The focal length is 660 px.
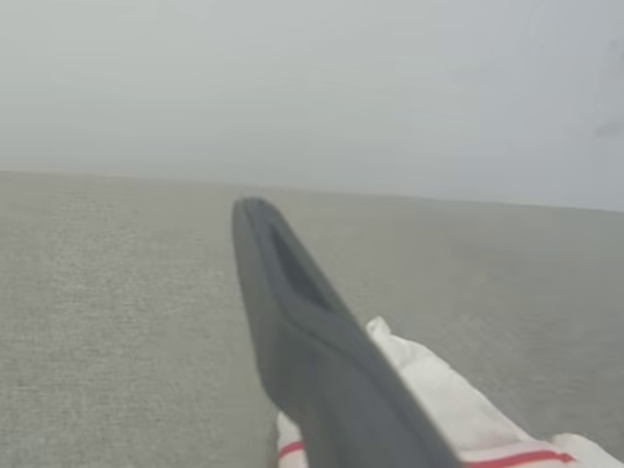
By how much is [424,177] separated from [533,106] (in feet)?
0.47

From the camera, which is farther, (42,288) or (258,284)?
(42,288)

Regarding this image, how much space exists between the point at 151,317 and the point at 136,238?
2.97 inches

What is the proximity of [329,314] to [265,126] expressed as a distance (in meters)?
0.62

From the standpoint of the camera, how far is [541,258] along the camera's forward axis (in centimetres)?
52.8

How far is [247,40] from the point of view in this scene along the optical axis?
2.062 ft

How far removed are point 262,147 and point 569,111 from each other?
0.37 meters

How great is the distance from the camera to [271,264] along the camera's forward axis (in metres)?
0.09

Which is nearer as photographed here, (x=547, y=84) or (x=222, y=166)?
(x=222, y=166)

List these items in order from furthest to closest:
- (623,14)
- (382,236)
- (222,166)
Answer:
(623,14)
(222,166)
(382,236)

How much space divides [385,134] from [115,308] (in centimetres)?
48.2

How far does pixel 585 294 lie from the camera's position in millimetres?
493

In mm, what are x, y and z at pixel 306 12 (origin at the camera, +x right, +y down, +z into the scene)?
(-4, -213, 638)

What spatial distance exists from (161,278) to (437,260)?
198mm

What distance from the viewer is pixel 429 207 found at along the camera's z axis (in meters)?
0.56

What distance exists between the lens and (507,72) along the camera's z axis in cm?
77.0

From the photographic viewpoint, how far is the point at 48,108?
0.58 meters

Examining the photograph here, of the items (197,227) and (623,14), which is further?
(623,14)

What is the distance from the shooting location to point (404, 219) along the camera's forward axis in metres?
0.52

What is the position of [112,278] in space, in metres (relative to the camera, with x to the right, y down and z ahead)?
(-0.107, 0.025, 0.348)

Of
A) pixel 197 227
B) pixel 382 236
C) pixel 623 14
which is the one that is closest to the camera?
pixel 197 227

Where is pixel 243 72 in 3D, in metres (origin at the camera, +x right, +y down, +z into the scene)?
(-0.065, -0.159, 0.644)

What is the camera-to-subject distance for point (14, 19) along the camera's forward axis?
52.7cm
